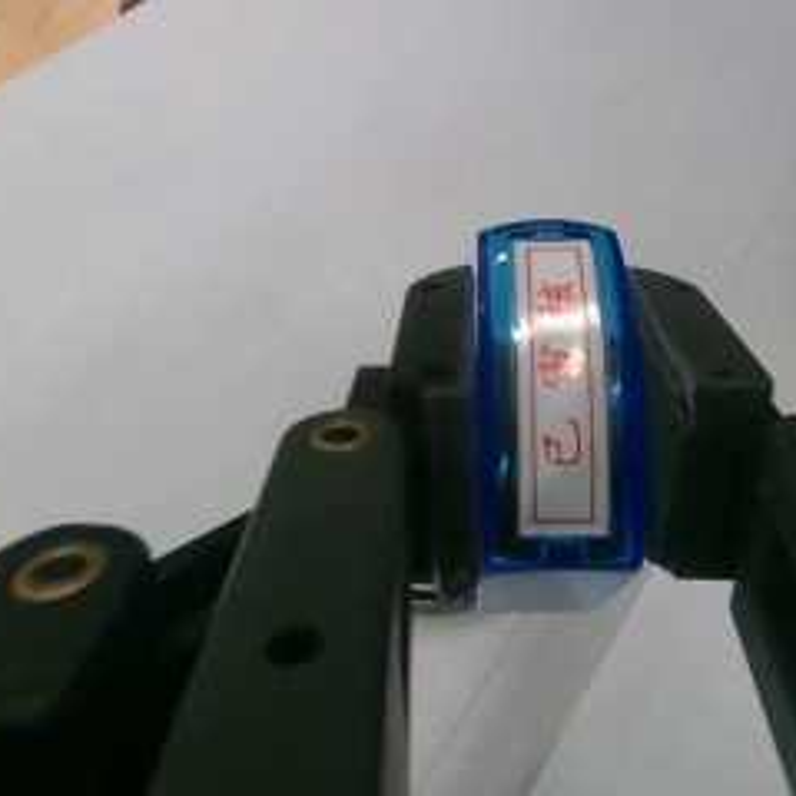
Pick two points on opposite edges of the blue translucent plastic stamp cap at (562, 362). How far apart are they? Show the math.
Actual size ≈ 5.9 cm
Edge pixels: (562, 223), (562, 608)
Size in the image = 608 - 223 = 385 px
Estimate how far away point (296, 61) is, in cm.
32.2
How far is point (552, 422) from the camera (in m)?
0.098
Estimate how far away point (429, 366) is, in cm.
8.9
